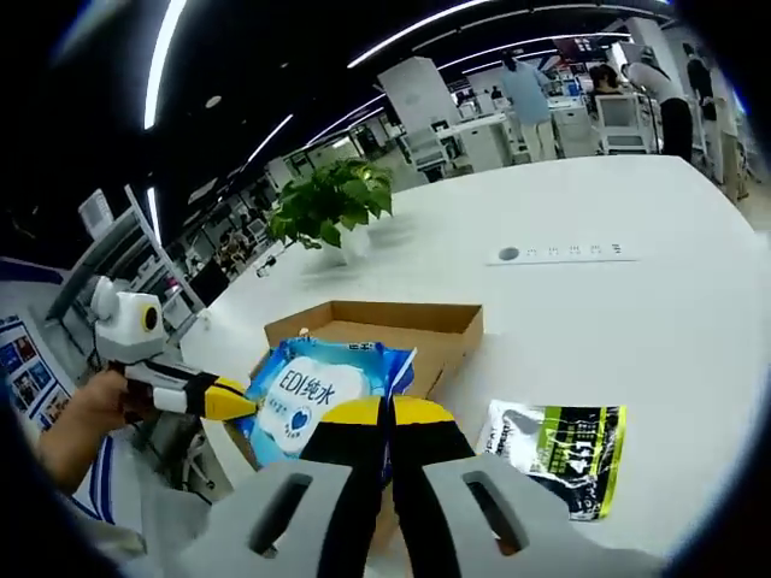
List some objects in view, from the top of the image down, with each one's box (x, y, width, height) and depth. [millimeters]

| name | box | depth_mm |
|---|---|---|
| white cabinet | [458, 123, 53, 49] | 2494 |
| white office chair | [404, 128, 45, 54] | 2964 |
| green potted plant | [269, 159, 124, 90] | 613 |
| white office chair | [247, 219, 22, 36] | 4914 |
| brown cardboard box | [230, 301, 253, 248] | 334 |

